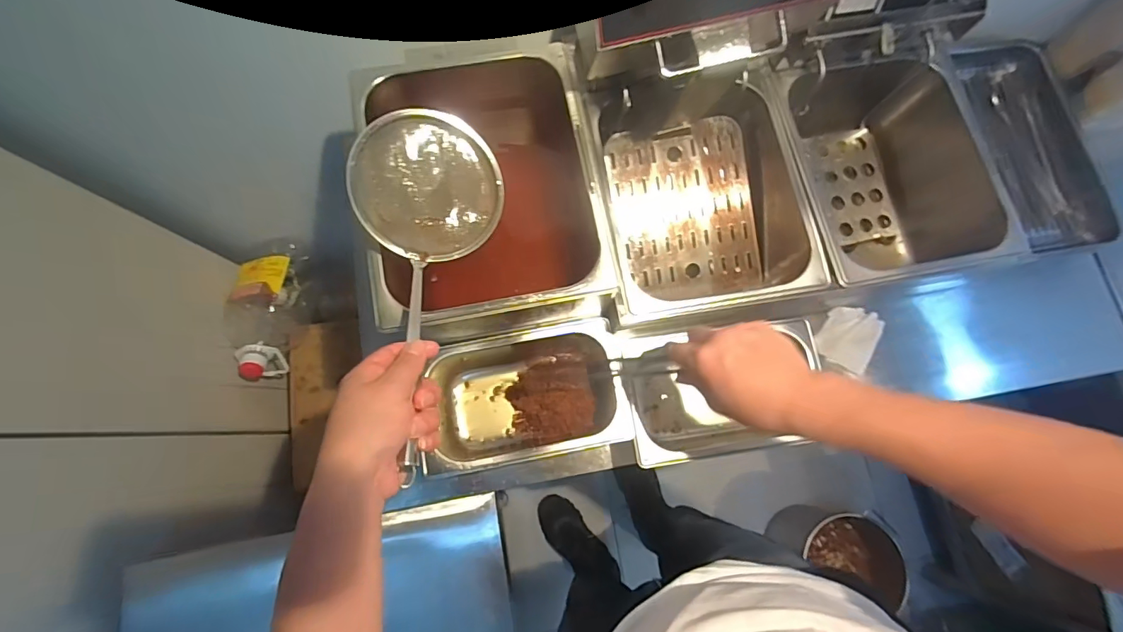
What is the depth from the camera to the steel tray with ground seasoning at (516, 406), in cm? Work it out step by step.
Edge pixels: (425, 461), (631, 420)
True span across the line of sight ≈ 29.2 cm
Span in the image = sqrt((631 - 425)^2 + (461 - 420)^2) = 210 px
Focal length ≈ 480 px
Distance = focal length * true span / span in the image = 480 * 29.2 / 210 = 66.7 cm
